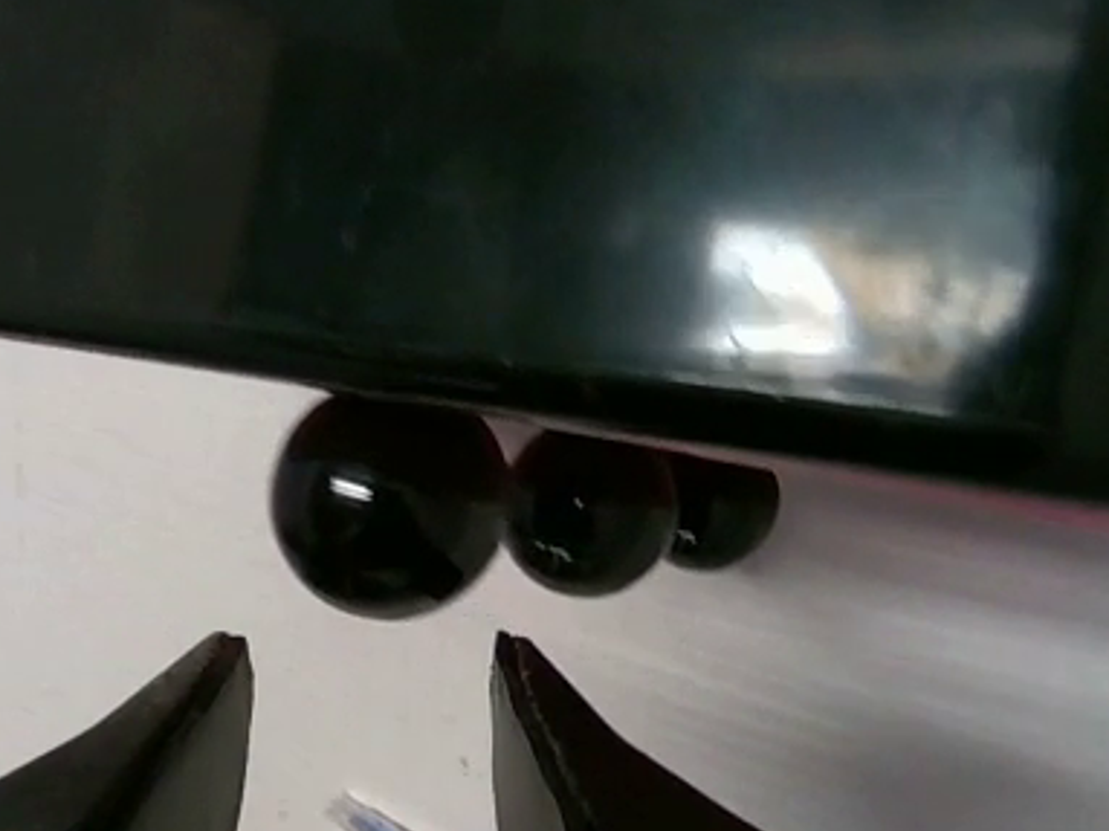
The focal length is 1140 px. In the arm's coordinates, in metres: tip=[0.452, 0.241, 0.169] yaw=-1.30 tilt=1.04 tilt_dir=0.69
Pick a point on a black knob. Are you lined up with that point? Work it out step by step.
Black knob: at (389, 490)
Where the gripper would land, going straight down: (743, 624)
Error right in the picture ≈ 0.012 m, ignoring height (the point only appears left of the landing spot because of the viewpoint)
Error up in the picture ≈ 0.023 m
Picture right, in the arm's axes = (cos(yaw), sin(yaw)) = (cos(-1.30), sin(-1.30)) = (0.267, -0.964)
Picture up, in the arm's axes = (-sin(yaw), cos(yaw)) = (0.964, 0.267)
Move = error right * picture right + error up * picture up = 0.012 * (0.267, -0.964) + 0.023 * (0.964, 0.267) = (0.025, -0.005) m
New position = tip + move = (0.452, 0.241) + (0.025, -0.005) = (0.477, 0.236) m
Length of the move = sqrt(0.025^2 + (-0.005)^2) = 0.025 m
Lined up (within 0.02 m)? 0.025 >= 0.02, so no
